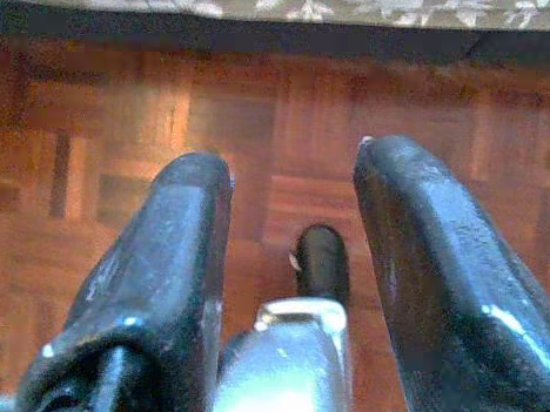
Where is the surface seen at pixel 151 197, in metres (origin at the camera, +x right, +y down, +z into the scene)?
(-0.018, -0.001, 0.072)

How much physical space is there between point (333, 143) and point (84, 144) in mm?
379

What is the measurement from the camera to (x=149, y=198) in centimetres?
7.2

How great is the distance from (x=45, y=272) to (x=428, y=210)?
2.582ft

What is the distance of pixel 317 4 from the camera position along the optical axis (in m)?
0.446

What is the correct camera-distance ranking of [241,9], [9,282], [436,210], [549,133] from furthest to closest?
[9,282]
[549,133]
[241,9]
[436,210]

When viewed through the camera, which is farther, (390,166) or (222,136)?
(222,136)

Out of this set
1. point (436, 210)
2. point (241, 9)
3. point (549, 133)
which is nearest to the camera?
point (436, 210)

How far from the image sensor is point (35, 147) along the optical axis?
74.3cm

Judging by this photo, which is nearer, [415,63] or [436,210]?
[436,210]

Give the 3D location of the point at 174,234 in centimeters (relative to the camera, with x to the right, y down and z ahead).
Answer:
(-1.4, 0.4, 6.5)

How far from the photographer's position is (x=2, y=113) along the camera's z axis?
2.447 ft

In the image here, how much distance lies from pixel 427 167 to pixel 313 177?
0.617 m

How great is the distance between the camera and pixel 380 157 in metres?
0.088

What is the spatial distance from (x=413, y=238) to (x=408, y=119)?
2.082 feet

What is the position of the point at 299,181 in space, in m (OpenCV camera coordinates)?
(0.035, -0.036, 0.695)

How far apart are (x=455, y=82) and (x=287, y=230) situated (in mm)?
319

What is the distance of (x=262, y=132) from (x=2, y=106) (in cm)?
40.9

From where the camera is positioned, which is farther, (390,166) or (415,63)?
(415,63)

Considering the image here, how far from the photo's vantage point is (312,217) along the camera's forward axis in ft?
2.285

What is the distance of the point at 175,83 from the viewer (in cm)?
70.8

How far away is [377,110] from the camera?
67.0 cm

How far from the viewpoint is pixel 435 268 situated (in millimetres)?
62
